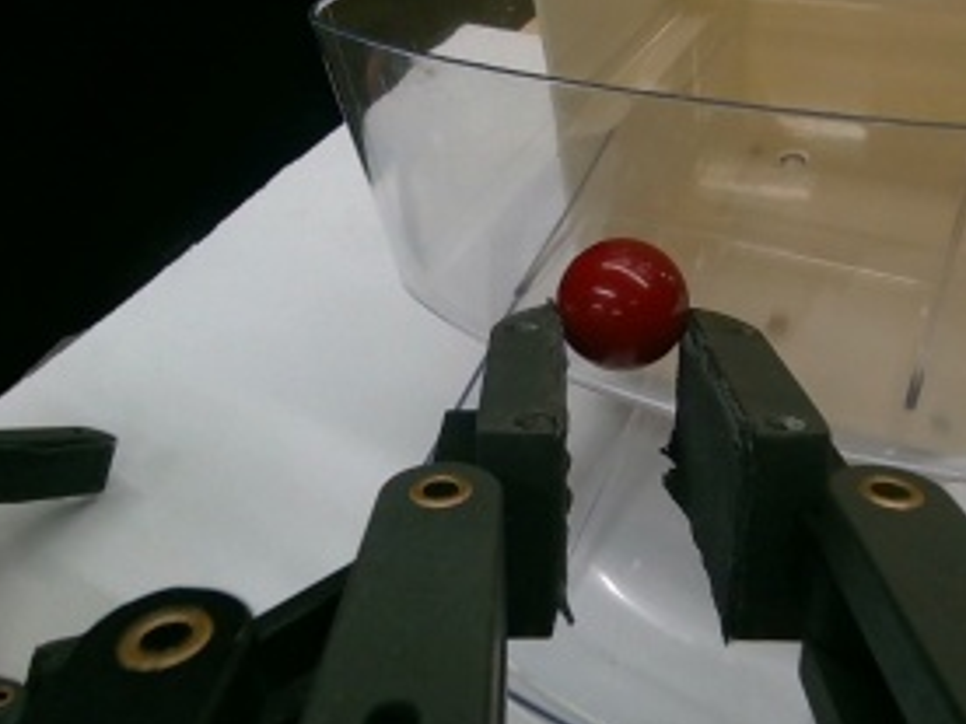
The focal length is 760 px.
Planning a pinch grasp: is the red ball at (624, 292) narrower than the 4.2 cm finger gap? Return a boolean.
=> True
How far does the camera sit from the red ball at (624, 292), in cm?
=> I'd say 10.2 cm.
